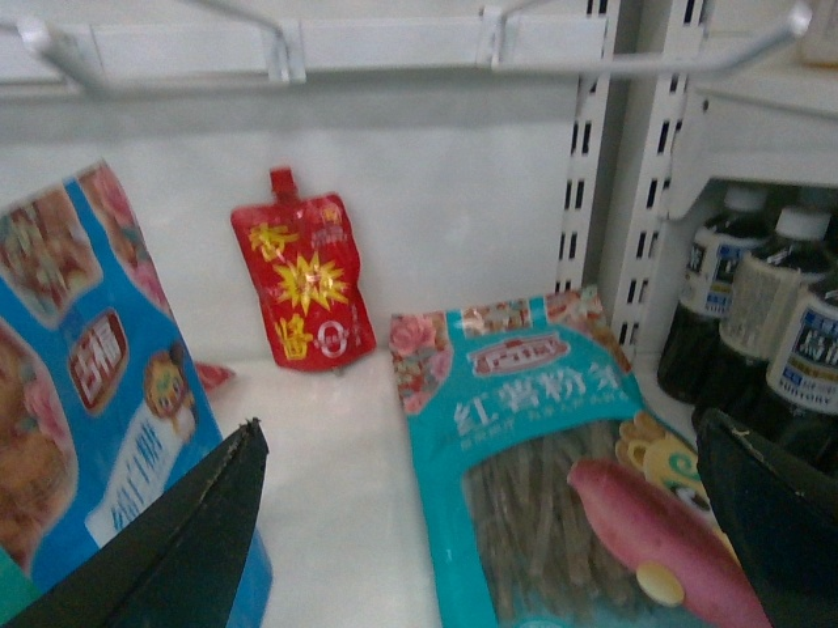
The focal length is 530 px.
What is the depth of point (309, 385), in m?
0.460
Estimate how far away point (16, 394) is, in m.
0.148
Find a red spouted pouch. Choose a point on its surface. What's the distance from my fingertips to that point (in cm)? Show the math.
Where the fingertips would meet: pixel (477, 446), depth: about 10.0 cm
Red spouted pouch: pixel (303, 280), depth: about 44.8 cm
Forward = object depth - fingertip depth = 44.8 - 10.0 = 34.8 cm
Right of the fingertips: about -11.8 cm
Down from the fingertips: about -6.3 cm
Total distance = sqrt(forward^2 + right^2 + down^2) = sqrt(34.8^2 + (-11.8)^2 + (-6.3)^2) = 37.3 cm
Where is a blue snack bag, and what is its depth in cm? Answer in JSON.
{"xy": [91, 391], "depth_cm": 18.4}
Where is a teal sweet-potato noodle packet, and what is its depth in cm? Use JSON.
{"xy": [550, 457], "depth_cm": 32.0}
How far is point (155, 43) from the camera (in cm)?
34.2
